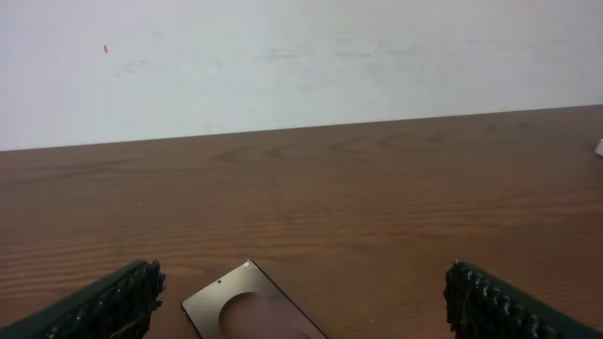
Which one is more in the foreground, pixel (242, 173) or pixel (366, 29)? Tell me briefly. Pixel (242, 173).
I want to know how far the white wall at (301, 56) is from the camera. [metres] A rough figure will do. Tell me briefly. Looks like 0.57 m.
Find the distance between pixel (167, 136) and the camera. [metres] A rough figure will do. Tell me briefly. Depth: 0.59 m.
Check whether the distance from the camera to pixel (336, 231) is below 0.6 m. yes
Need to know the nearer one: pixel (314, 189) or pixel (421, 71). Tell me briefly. Pixel (314, 189) is nearer.
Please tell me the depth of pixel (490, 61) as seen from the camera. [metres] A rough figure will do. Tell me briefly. That's 0.64 m.
